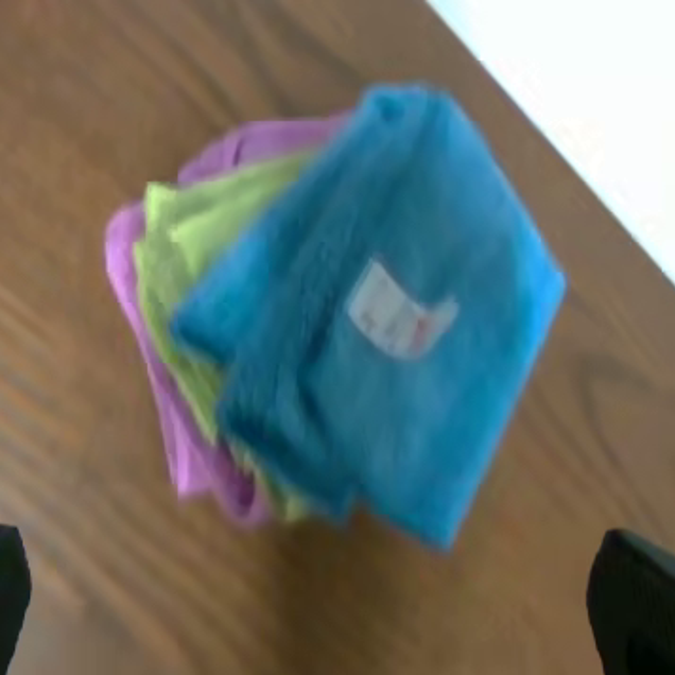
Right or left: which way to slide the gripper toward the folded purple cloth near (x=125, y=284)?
left

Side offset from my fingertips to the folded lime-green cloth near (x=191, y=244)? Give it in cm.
left: 4.0

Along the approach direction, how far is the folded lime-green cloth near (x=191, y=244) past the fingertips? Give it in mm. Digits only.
143

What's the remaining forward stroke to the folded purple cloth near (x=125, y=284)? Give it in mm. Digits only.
163

